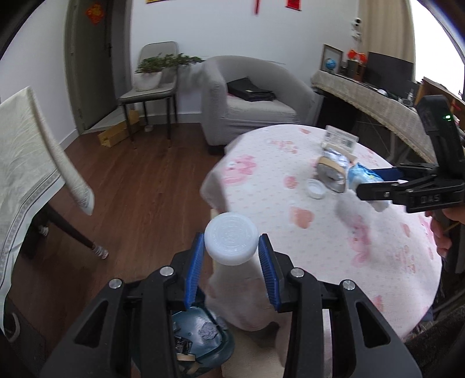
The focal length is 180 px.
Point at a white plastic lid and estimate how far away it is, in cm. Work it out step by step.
Pixel: (231, 242)
Opposite edges: (231, 212), (231, 266)
Apparent span = 266 - 212 = 54 px
Actual span ≈ 4.0 cm
Distance = focal length × actual span / apparent span = 180 × 4.0 / 54 = 13.3 cm
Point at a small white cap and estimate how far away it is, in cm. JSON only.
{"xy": [316, 188], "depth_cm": 23.0}
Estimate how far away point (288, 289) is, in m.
0.07
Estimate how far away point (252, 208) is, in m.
0.20
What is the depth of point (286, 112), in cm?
104.2
